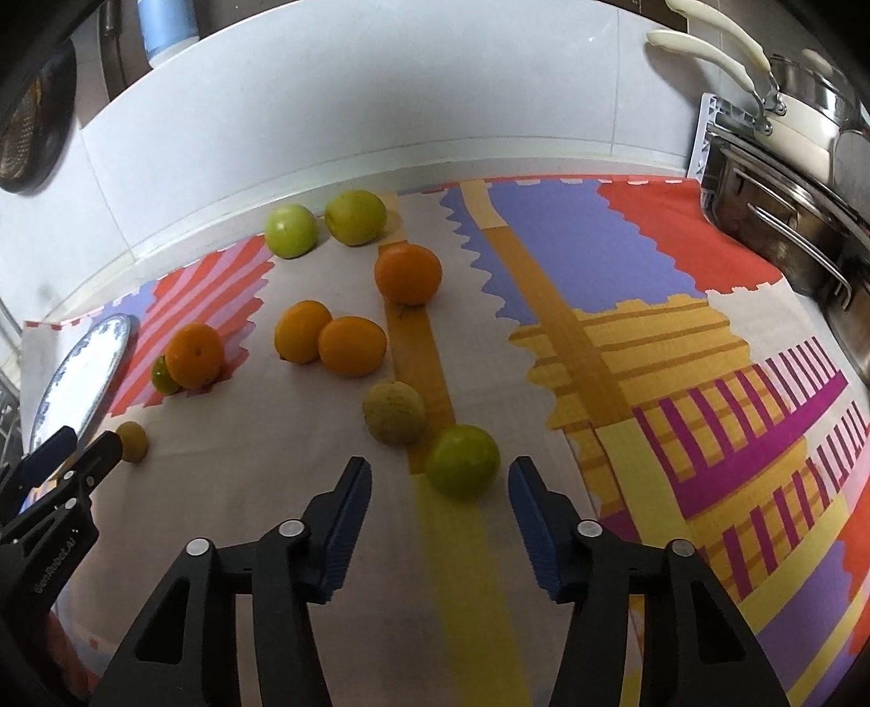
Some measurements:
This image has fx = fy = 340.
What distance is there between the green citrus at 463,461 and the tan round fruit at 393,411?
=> 3.6 cm
